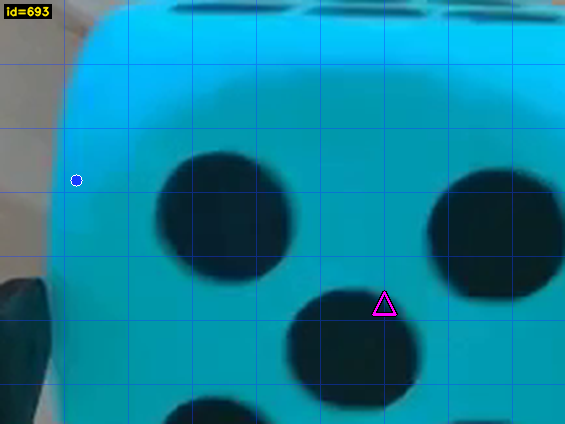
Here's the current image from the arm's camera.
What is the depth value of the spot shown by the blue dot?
About 0.107 m.
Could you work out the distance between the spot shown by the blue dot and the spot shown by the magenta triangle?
About 0.041 m.
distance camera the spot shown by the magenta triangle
About 0.107 m.
